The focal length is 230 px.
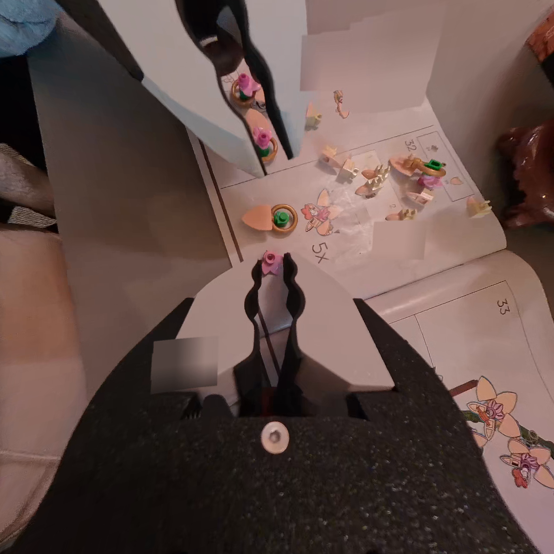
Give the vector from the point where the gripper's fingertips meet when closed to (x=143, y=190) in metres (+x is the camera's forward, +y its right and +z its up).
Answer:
(0.010, -0.086, 0.047)

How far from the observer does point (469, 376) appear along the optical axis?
0.456ft

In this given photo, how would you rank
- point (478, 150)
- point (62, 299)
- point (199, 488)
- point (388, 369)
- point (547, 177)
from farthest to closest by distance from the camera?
point (62, 299) > point (478, 150) > point (547, 177) > point (388, 369) > point (199, 488)

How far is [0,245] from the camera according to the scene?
19.3cm

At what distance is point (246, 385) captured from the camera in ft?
0.24

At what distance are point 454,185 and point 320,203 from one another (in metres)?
0.10

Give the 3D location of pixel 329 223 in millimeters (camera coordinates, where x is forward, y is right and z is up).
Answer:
(154, 35, 35)

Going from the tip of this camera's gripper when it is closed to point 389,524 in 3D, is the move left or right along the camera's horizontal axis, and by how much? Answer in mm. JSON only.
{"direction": "right", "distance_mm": 20}

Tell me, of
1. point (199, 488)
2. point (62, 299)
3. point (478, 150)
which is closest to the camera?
point (199, 488)

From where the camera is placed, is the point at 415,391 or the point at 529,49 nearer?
the point at 415,391

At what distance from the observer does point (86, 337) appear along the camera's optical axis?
0.14 metres

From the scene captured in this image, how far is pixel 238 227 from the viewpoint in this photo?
0.15 metres

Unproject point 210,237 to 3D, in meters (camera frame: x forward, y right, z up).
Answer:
(0.149, -0.043, 0.025)

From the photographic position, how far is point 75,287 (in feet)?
0.46

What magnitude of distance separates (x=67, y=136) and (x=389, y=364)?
231 mm

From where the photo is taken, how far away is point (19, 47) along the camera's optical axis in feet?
0.50

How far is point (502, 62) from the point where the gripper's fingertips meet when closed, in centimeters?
24.4

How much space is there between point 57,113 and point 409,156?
241 mm

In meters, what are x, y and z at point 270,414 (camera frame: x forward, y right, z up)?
(0.131, -0.004, -0.078)

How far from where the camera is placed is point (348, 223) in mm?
154

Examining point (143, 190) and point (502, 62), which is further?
point (502, 62)

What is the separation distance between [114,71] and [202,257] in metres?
0.15

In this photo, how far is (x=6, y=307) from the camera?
0.17 m

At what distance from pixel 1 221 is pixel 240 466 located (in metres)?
0.32

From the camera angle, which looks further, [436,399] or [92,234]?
[92,234]

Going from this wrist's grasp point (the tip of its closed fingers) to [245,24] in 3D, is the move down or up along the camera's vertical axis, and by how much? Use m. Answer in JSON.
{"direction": "up", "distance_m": 0.079}
